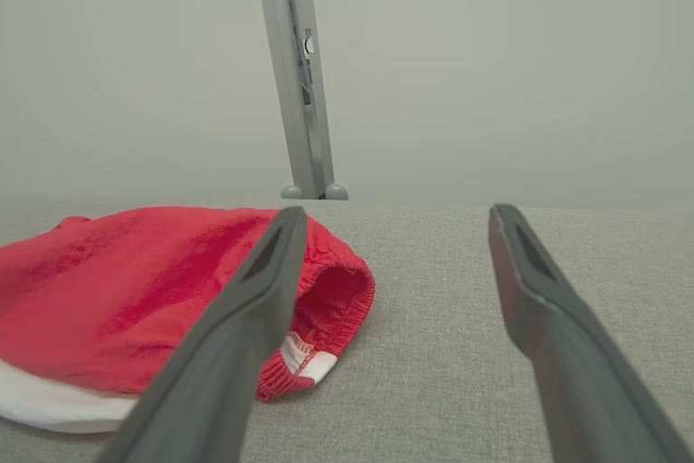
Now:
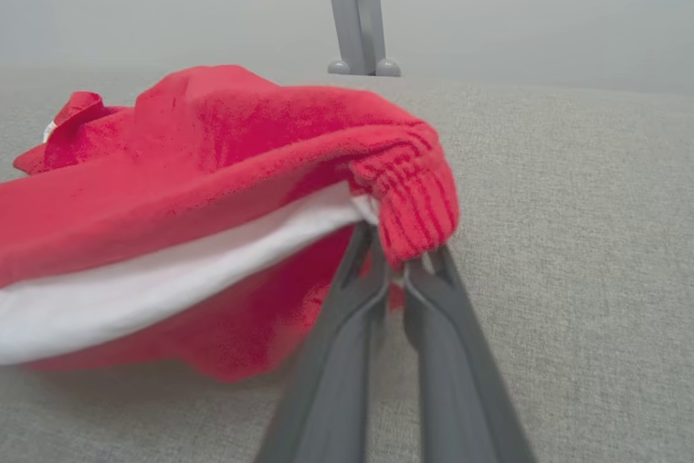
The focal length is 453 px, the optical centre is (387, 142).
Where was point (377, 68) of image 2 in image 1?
[326, 192]
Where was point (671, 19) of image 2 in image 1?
[573, 145]
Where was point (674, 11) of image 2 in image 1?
[574, 138]
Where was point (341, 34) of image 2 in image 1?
[293, 161]
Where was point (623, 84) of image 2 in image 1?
[543, 200]
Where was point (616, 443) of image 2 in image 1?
out of view
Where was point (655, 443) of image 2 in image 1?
out of view
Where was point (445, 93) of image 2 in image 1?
[384, 212]
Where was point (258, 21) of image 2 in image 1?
[217, 151]
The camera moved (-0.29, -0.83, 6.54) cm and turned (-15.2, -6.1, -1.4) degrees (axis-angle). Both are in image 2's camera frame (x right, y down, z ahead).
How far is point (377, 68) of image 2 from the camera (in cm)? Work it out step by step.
Same point in image 1: (326, 192)
Lens distortion: small
Without the rotation = (326, 192) rotated by (15.2, 6.1, 1.4) degrees = (375, 70)
Shift in x = 375 - 377 = -2 px, too small to triangulate
Depth by eye ≈ 71.2 cm
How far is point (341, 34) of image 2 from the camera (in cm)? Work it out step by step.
Same point in image 1: (293, 161)
Lens distortion: small
Without the rotation = (293, 161) rotated by (15.2, 6.1, 1.4) degrees = (342, 38)
Shift in y = 38 - 34 = 4 px, too small to triangulate
Depth by eye ≈ 68.7 cm
